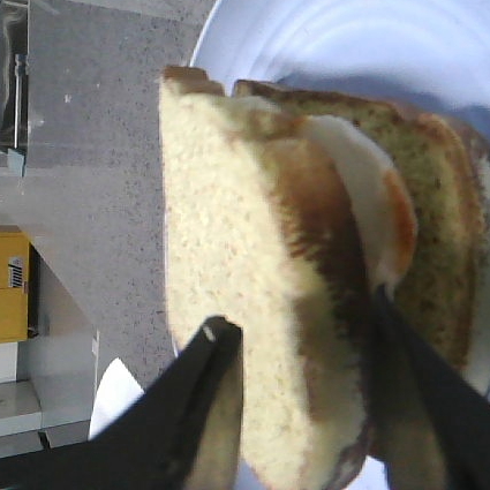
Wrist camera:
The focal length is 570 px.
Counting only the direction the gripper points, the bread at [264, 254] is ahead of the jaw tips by 19 mm.
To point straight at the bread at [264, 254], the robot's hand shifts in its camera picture up.
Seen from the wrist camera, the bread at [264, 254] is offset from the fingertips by 9 mm left.
